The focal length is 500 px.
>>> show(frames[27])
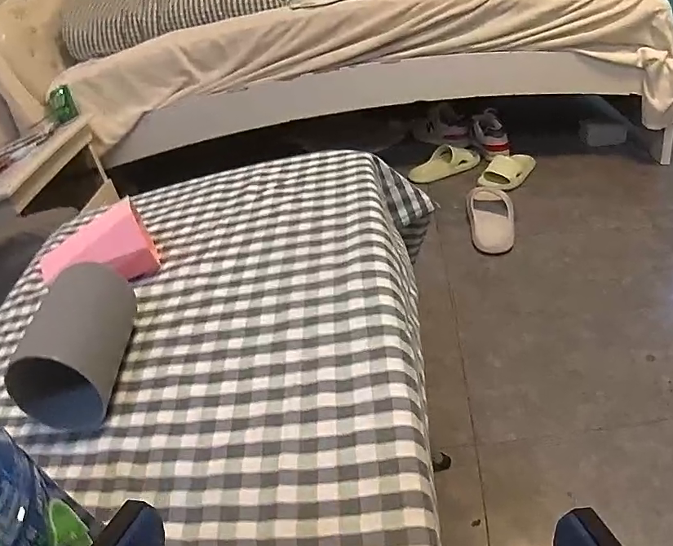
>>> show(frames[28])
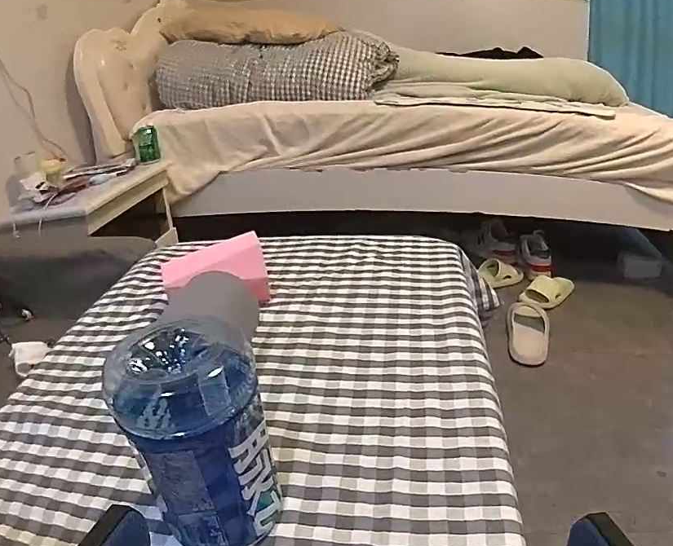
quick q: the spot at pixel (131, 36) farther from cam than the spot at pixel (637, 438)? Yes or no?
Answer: yes
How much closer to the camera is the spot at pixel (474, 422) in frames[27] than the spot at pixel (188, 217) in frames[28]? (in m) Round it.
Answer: 0.88 m
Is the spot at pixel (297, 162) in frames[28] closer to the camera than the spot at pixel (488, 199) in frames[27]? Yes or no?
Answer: no
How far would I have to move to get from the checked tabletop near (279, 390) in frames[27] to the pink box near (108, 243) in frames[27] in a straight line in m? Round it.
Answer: 0.21 m
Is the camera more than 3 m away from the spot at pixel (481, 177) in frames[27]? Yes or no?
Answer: no
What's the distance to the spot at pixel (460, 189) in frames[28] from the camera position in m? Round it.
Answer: 1.48 m
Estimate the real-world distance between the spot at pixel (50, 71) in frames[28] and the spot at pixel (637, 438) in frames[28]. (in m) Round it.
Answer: 1.97 m
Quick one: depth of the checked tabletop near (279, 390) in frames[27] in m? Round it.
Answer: 0.28 m
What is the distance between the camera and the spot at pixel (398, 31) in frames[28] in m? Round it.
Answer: 2.67 m
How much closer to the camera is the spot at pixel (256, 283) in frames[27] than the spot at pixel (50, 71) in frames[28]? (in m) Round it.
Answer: 1.01 m
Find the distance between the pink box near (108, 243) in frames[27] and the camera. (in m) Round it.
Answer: 0.38 m
